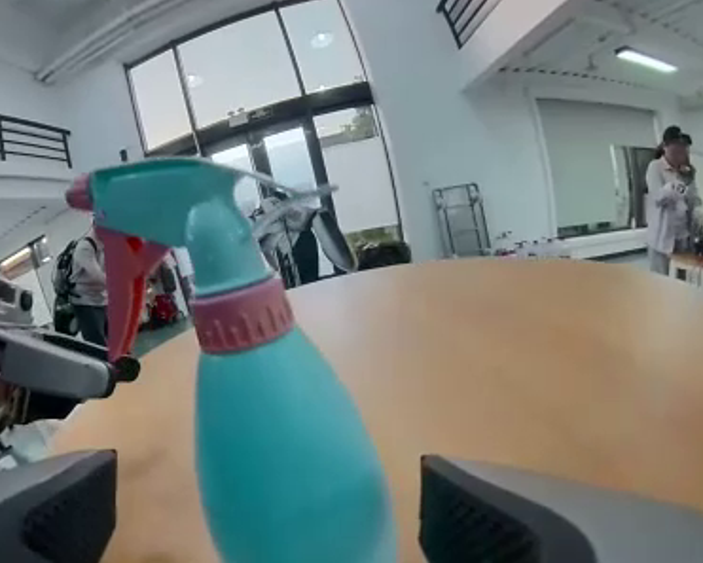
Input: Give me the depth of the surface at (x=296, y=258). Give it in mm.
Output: 1735 millimeters
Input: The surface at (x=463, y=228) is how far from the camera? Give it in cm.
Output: 370.2 centimeters
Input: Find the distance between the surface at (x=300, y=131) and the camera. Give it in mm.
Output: 3567 millimeters
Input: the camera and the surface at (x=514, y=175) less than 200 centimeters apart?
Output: No
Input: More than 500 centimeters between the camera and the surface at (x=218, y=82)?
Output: No
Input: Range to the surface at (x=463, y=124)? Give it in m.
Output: 3.536 meters
